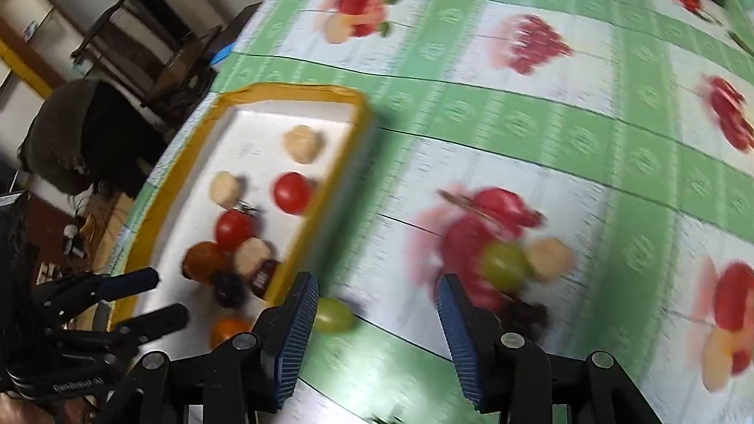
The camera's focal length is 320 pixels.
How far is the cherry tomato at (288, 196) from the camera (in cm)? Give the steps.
Physical span: about 2.9 cm
Edges: (282, 210), (300, 174)
Apparent span = sqrt((300 - 282)^2 + (210 - 174)^2) = 40 px
Depth = focal length * physical span / apparent span = 320 * 2.9 / 40 = 23.2 cm
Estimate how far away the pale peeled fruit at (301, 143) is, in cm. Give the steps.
Physical span: about 2.8 cm
Edges: (292, 159), (311, 129)
Apparent span = sqrt((311 - 292)^2 + (159 - 129)^2) = 36 px
Depth = focal length * physical span / apparent span = 320 * 2.8 / 36 = 24.9 cm
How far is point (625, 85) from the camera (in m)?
0.189
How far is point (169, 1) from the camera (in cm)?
124.1
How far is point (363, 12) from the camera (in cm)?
30.2
